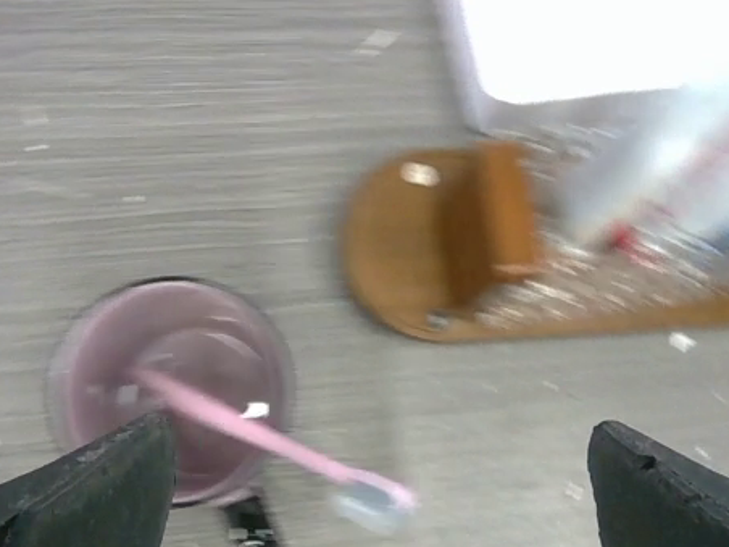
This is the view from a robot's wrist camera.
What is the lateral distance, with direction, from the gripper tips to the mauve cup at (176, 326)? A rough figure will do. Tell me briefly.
Maybe 9 centimetres left.

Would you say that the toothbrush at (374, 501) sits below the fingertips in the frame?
Yes.

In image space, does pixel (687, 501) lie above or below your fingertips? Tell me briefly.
Pixel (687, 501) appears below the fingertips in the 2D image.

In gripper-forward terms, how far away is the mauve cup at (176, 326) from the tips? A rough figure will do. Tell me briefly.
Estimated 11 centimetres.

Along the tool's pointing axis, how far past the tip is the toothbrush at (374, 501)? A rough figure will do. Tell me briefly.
About 9 centimetres, forward only.

